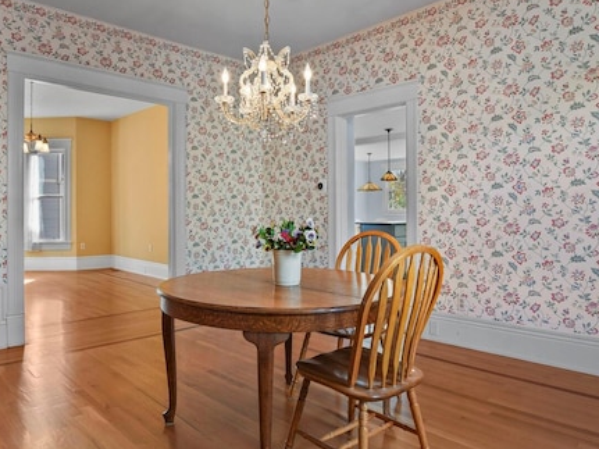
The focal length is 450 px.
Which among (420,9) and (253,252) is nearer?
(420,9)

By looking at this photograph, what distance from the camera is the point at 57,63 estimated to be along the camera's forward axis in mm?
3648

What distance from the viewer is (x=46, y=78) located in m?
3.59

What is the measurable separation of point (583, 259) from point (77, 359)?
3599 mm

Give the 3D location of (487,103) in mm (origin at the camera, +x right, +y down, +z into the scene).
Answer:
(1441, -940, 3567)

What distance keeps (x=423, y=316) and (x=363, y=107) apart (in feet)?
9.63

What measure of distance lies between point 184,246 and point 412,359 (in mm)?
3267

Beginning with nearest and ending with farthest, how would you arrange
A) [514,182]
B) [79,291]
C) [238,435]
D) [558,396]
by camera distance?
1. [238,435]
2. [558,396]
3. [514,182]
4. [79,291]

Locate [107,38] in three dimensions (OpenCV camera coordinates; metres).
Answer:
(-1.77, -1.72, 3.96)

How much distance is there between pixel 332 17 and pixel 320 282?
2.76m

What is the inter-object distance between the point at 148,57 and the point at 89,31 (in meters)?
0.59

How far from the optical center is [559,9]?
321 cm

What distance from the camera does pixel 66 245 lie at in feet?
25.4

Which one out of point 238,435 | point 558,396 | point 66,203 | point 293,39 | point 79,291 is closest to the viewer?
point 238,435

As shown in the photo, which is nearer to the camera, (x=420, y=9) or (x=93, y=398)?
(x=93, y=398)

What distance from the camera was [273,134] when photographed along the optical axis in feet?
17.2

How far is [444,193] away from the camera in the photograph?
384 centimetres

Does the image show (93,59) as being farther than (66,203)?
No

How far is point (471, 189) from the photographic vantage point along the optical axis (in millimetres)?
3674

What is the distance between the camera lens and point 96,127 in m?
8.01

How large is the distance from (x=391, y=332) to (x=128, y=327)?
10.1 ft

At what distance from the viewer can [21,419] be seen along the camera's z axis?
2.23 metres

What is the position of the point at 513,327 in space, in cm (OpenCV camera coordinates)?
(156, 76, 345)
